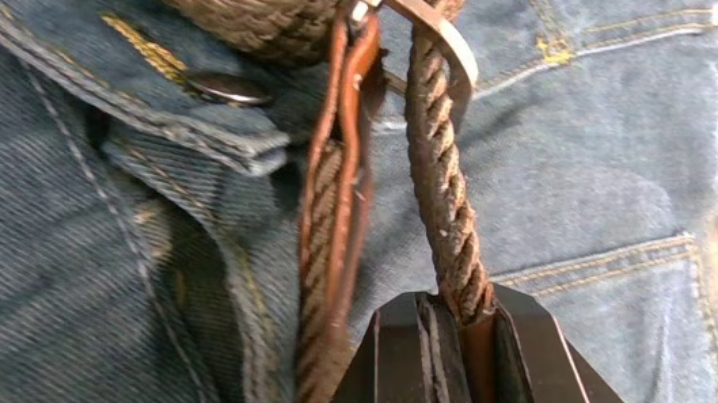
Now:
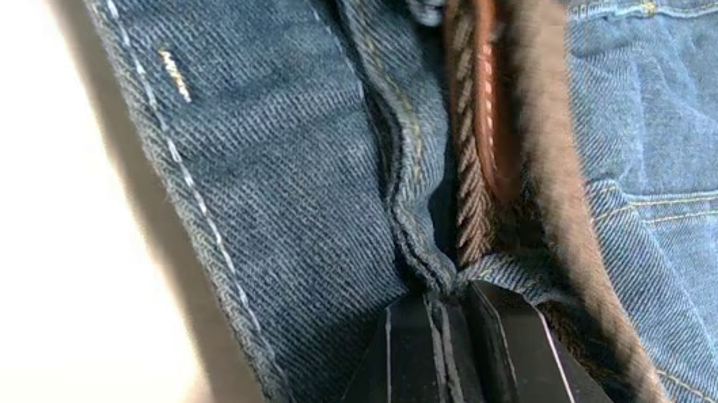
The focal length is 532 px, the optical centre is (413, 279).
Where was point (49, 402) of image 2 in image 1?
out of view
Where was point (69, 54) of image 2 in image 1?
out of view
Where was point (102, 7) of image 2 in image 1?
out of view
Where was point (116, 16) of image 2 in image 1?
out of view
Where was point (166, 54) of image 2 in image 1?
out of view
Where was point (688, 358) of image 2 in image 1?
out of view
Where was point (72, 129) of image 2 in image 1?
out of view
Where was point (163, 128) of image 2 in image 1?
out of view
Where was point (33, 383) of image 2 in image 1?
out of view
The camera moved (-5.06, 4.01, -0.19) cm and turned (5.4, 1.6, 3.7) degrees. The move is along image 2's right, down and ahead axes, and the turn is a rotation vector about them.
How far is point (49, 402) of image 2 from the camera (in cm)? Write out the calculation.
Match in image 1: out of view, so can't triangulate
Depth ≈ 7.4 cm
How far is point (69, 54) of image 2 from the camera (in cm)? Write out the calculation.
Match in image 1: out of view, so can't triangulate
Depth ≈ 8.1 cm
